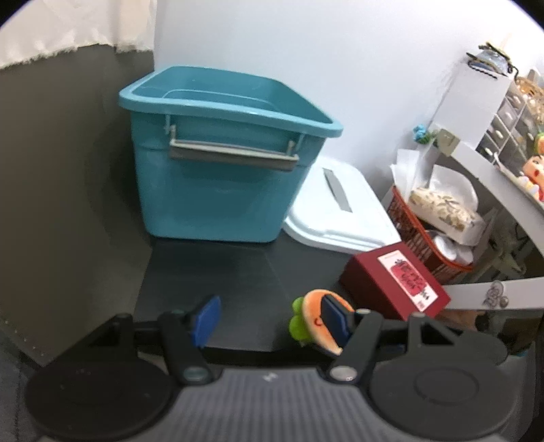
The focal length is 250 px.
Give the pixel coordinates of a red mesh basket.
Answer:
(418,238)

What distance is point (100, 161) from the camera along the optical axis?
0.663ft

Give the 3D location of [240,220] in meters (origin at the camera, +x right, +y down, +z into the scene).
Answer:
(-0.030, -0.020, 0.255)

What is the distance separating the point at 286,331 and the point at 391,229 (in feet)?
0.825

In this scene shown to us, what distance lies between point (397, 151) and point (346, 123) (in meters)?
0.122

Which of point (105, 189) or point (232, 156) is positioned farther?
point (105, 189)

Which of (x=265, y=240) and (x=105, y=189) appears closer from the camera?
(x=105, y=189)

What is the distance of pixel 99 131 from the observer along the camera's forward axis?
19.2 cm

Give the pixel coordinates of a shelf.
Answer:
[502,180]

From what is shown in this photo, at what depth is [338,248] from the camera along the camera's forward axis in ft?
1.041

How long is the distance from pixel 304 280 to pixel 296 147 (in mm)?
142

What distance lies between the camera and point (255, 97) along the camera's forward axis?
380 millimetres

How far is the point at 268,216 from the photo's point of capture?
25.9 cm

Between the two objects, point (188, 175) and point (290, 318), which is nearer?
point (188, 175)

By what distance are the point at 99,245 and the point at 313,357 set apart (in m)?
0.233

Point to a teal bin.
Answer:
[221, 153]

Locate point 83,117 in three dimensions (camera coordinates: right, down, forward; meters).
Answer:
(-0.166, -0.110, 0.158)

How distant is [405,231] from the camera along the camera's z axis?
1.339ft

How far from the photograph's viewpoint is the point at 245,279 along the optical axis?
9.72 inches

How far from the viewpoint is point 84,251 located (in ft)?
0.584

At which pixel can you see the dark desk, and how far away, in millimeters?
(221, 272), 245 millimeters

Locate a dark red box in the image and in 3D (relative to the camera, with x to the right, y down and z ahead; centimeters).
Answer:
[398, 282], at (13.9, 4.6, 24.2)

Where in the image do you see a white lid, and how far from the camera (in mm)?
(340,211), 356 mm
